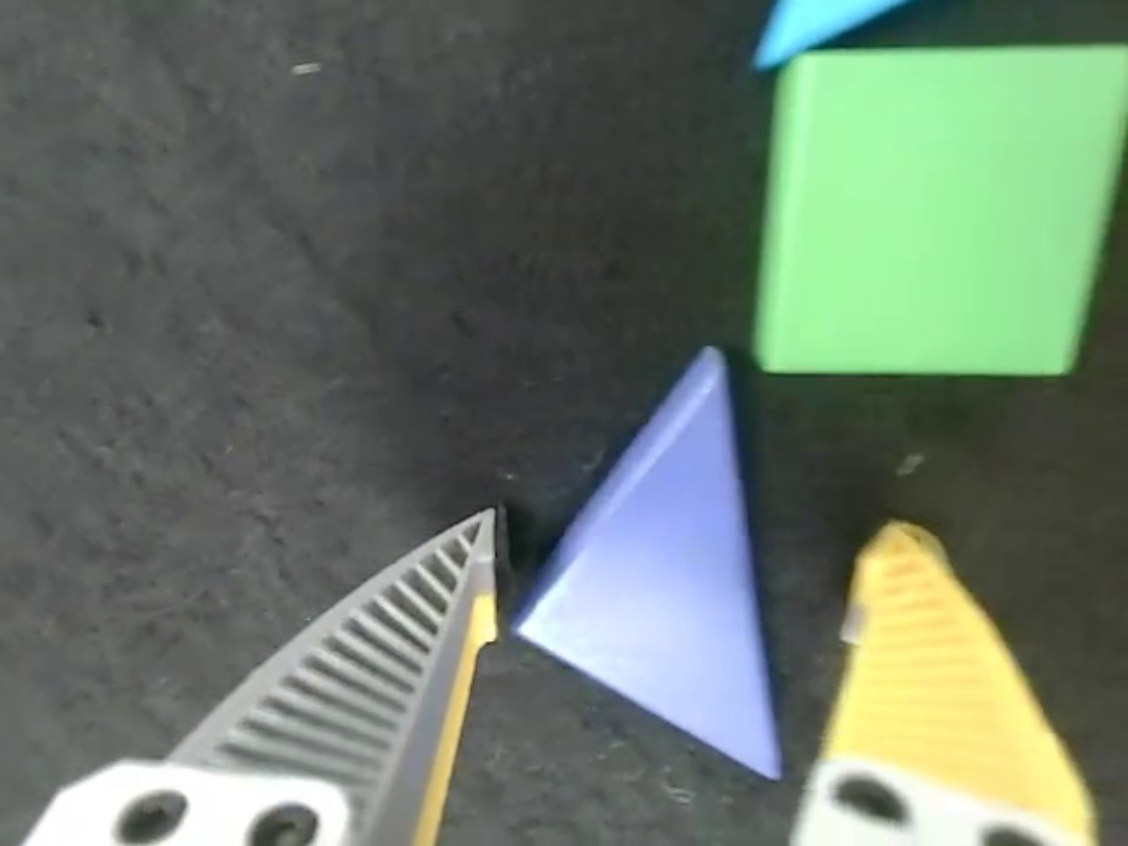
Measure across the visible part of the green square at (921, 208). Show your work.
True size ≈ 3.5 cm
Opposite edges: (767, 207), (1109, 211)
Apparent size = √((1109 - 767)² + (211 - 207)²) = 342 px
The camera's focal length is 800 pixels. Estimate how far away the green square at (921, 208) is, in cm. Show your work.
Depth = focal length · true size / apparent size = 800 · 3.5 / 342 = 8.2 cm
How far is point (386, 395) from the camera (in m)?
0.100
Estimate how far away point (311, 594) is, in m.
0.113
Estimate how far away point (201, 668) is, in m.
0.119
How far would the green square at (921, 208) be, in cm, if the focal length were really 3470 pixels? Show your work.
Depth = focal length · true size / apparent size = 3470 · 3.5 / 342 = 35.5 cm
